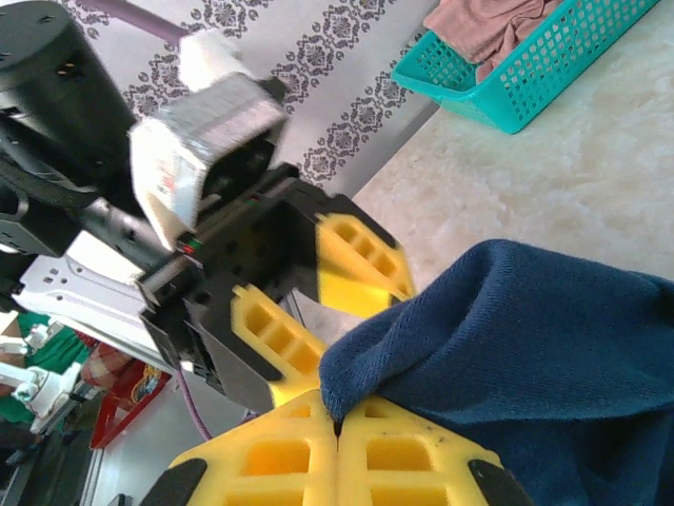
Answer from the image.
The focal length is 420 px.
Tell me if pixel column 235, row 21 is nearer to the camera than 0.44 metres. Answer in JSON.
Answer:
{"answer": false}
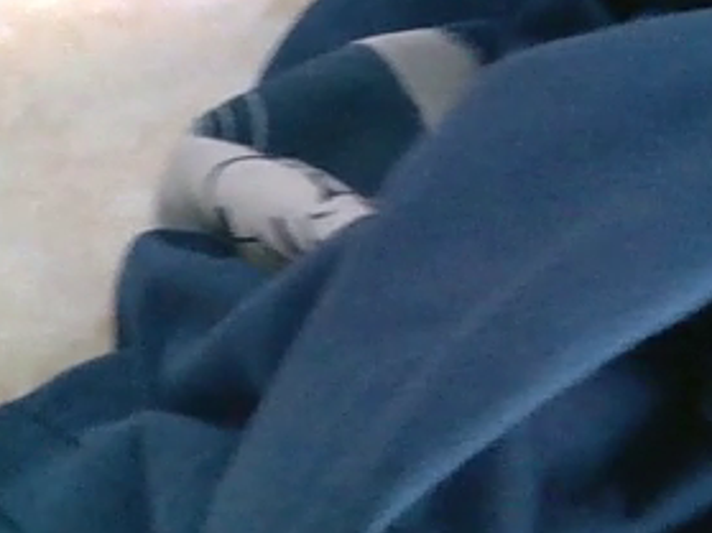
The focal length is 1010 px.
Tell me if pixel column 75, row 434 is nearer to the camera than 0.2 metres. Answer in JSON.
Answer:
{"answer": false}
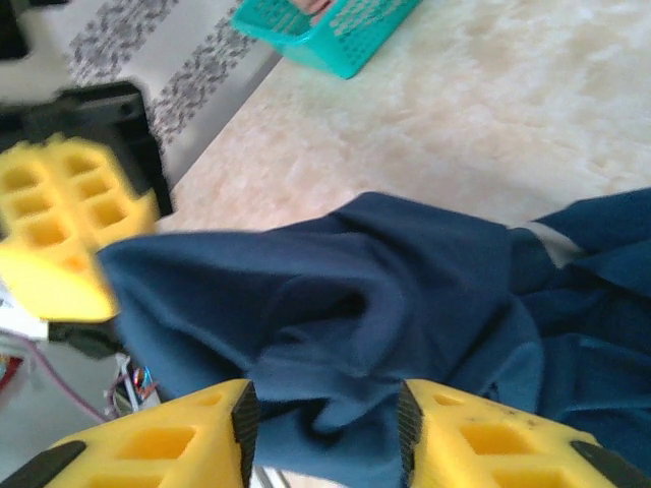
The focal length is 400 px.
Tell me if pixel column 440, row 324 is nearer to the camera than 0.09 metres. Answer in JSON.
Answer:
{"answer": false}
